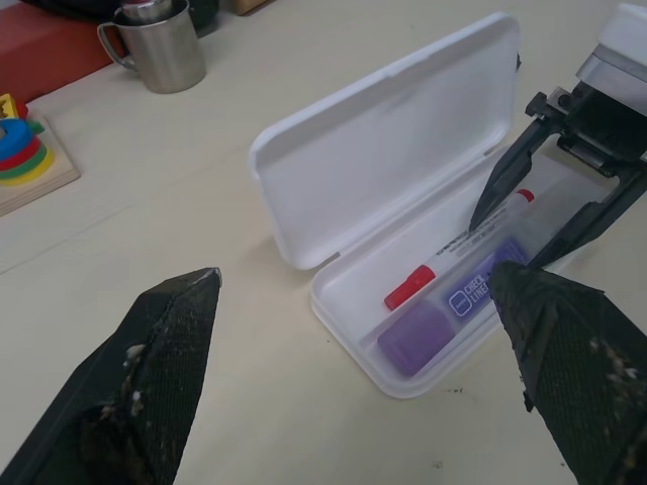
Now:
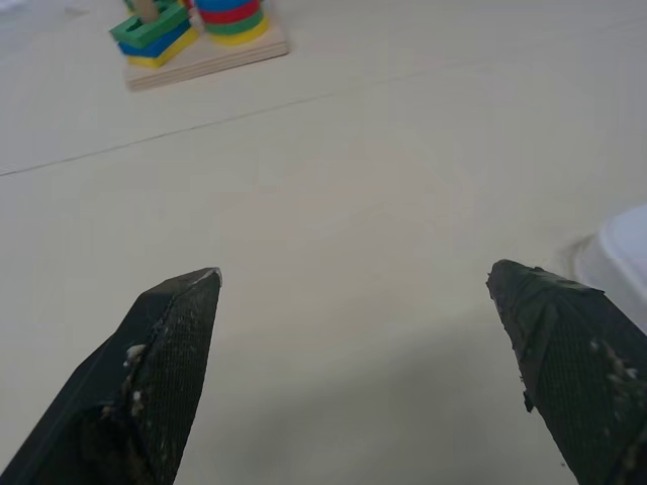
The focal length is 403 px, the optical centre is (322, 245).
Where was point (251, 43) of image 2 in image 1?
[41, 178]
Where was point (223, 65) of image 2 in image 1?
[18, 203]
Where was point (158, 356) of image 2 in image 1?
on the gripper
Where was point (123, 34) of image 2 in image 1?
out of view
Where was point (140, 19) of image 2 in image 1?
out of view
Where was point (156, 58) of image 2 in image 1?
out of view
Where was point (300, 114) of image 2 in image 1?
[103, 234]
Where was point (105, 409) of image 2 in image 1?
on the gripper
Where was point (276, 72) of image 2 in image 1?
[73, 197]
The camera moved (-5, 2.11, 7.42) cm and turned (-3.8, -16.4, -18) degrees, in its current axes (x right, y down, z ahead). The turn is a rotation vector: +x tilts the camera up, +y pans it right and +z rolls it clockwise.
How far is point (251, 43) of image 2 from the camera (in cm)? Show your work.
In image 1: (41, 178)
Lens distortion: small
Corrected for the turn = (41, 178) rotated by (3.8, 16.4, 18) degrees = (215, 103)
Shift in y = 103 - 43 = 60 px
Pixels from centre = 103 - 245 = -142 px
Depth = (focal length × move down - pixels from centre × move ahead) / shift = (403 × 2.11 - (-142) × 7.42) / 60 = (850.33 - (-1053.64)) / 60 = 1903.97 / 60 = 31.7 cm
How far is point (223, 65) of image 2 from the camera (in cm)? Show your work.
In image 1: (18, 203)
Lens distortion: small
Corrected for the turn = (18, 203) rotated by (3.8, 16.4, 18) degrees = (193, 120)
Shift in y = 120 - 65 = 55 px
Pixels from centre = 120 - 245 = -125 px
Depth = (focal length × move down - pixels from centre × move ahead) / shift = (403 × 2.11 - (-125) × 7.42) / 55 = (850.33 - (-927.5)) / 55 = 1777.83 / 55 = 32.3 cm
